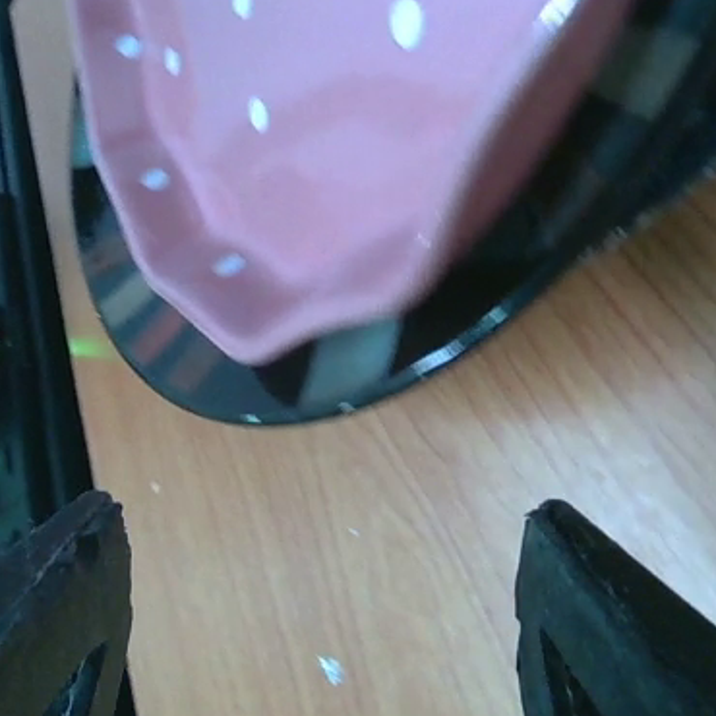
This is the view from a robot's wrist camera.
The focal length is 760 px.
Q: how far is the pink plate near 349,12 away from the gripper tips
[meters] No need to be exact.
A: Approximately 0.09 m
